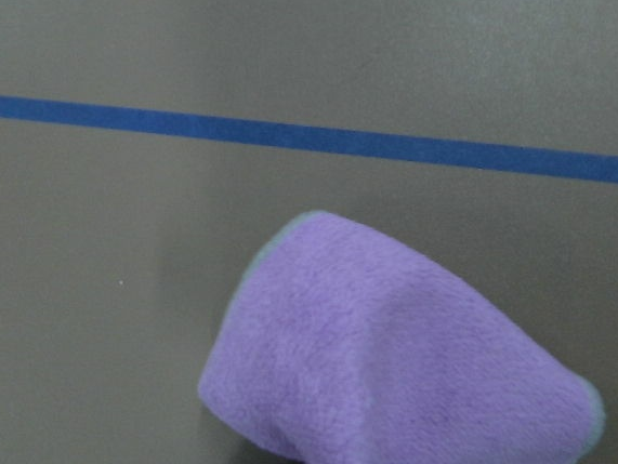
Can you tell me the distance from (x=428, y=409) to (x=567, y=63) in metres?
0.140

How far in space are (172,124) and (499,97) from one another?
0.136 m

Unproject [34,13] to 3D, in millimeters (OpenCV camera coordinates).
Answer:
(-128, -102, 233)

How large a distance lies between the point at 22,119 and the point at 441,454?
22.6cm

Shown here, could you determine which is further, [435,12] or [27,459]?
[27,459]

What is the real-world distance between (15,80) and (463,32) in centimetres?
20.1

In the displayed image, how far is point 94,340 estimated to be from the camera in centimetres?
22.1

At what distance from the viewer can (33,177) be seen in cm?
22.9

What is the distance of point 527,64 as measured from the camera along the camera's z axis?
0.193 m

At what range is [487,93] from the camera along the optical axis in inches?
7.68

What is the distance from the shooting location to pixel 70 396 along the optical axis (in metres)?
0.222

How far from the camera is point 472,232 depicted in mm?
194

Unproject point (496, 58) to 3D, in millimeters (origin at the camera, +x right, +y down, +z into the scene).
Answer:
(73, -68, 195)

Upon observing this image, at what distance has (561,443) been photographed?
6.43 inches

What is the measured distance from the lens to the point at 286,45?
210 millimetres

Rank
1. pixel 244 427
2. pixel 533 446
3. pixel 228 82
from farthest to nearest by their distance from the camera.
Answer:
pixel 228 82
pixel 244 427
pixel 533 446

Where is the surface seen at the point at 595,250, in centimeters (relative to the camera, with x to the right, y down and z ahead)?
(10.7, 0.7, 18.6)

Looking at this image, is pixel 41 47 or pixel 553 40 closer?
pixel 553 40

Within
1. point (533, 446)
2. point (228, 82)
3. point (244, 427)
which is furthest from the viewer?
point (228, 82)

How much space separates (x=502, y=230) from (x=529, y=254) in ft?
0.044

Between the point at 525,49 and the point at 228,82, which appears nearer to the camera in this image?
the point at 525,49

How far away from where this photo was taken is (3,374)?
22.8 cm

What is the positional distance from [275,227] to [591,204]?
12.2 cm
